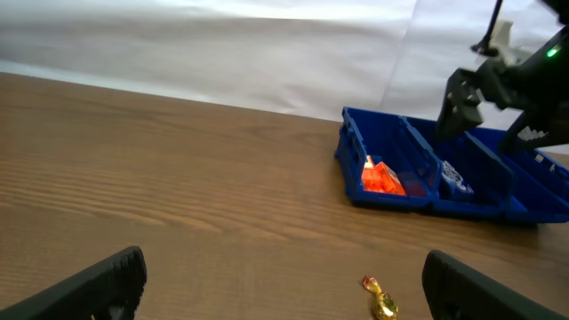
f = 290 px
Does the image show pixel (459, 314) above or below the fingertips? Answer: below
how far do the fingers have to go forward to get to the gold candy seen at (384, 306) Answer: 10.8 centimetres
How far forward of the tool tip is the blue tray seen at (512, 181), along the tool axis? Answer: 25.8 centimetres
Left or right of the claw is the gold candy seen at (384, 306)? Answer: right
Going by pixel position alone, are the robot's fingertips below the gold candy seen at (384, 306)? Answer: no
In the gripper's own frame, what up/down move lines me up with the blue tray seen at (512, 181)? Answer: down by 11.0 centimetres
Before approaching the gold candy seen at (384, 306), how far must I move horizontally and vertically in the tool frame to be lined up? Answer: right by 8.9 centimetres and down by 15.9 centimetres
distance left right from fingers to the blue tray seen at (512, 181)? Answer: right by 27.9 centimetres
